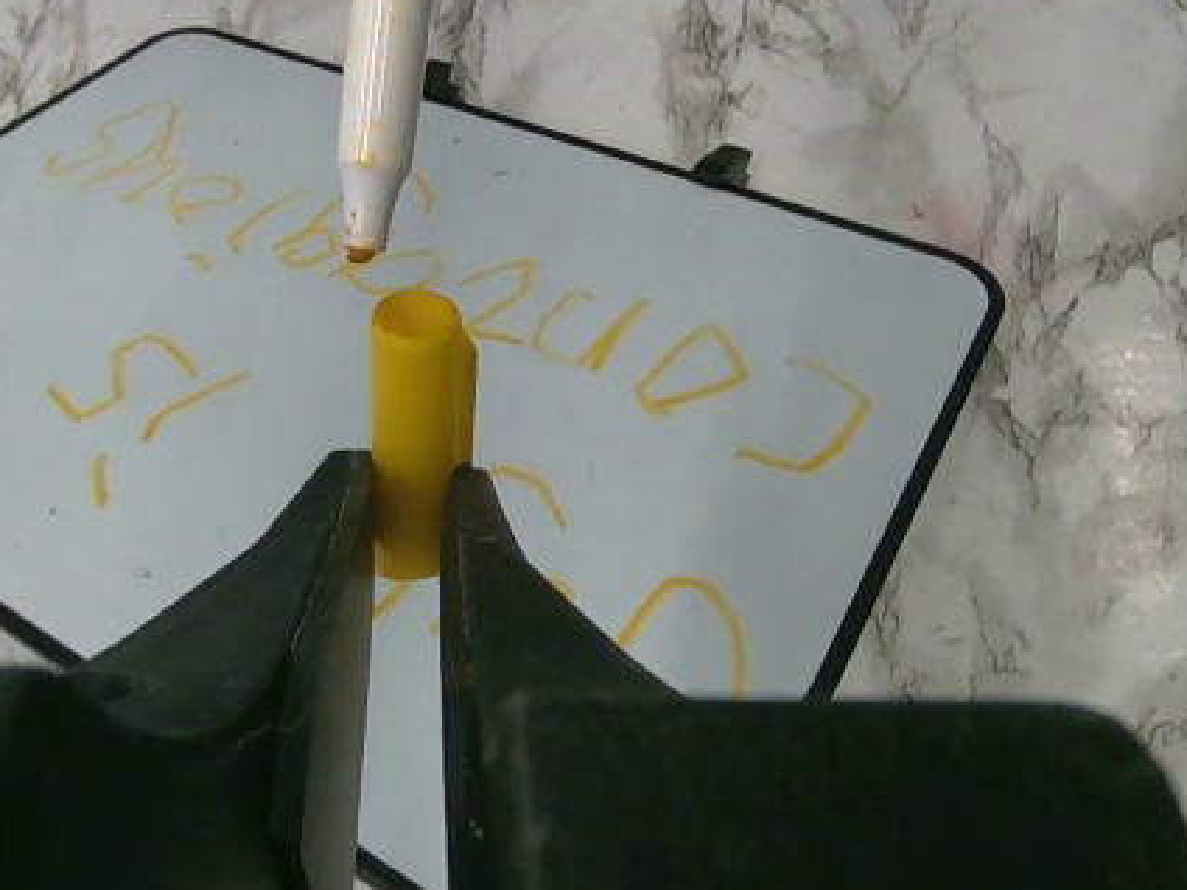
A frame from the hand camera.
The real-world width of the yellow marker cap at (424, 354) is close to 13 mm.
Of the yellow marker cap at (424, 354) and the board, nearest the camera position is the yellow marker cap.
